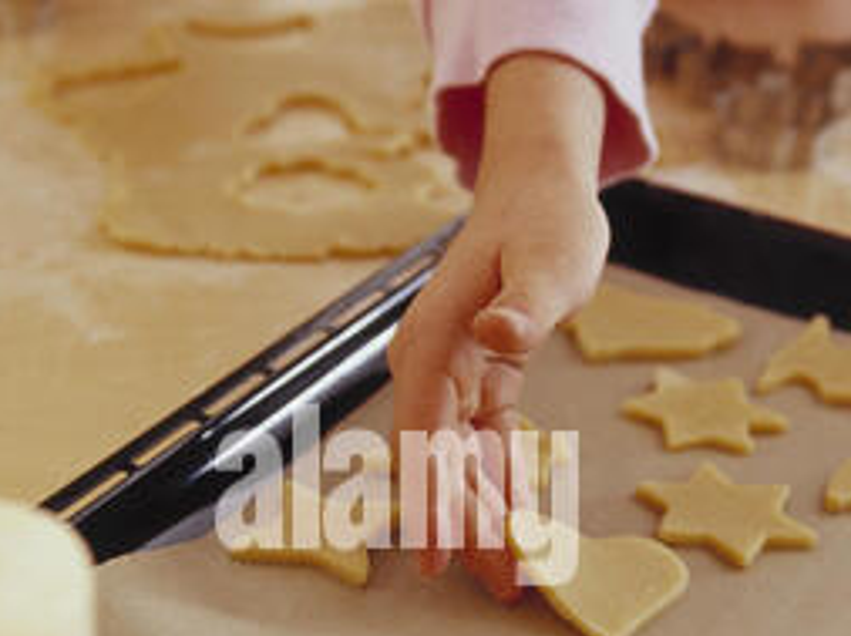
1. What distance is there between the star-shaped cookie dough at column 724, row 516 and the bell-shaped cookie dough at column 597, row 577, in cm?
5.6 cm.
2. From end to end, how long is the star-shaped cookie dough at column 724, row 516, in cm?
5.9 cm.
3. depth of the bell-shaped cookie dough at column 597, row 577
Report lengths in cm.
76.2 cm.
4. Where along the depth axis is the star-shaped cookie dough at column 724, row 516, counting from the camera, in cm?
79.3 cm.
